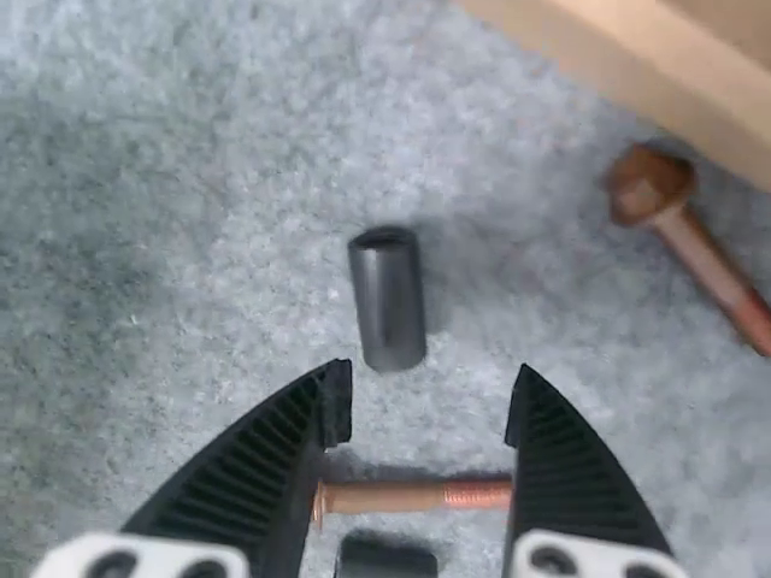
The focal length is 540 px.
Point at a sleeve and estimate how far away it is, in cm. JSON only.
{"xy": [388, 300], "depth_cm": 13.4}
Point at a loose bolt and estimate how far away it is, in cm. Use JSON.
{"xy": [693, 247], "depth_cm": 13.4}
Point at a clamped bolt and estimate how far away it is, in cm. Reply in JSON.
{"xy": [410, 494], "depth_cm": 17.1}
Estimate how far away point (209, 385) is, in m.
0.164
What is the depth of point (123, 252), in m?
0.146
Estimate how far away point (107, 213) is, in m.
0.142
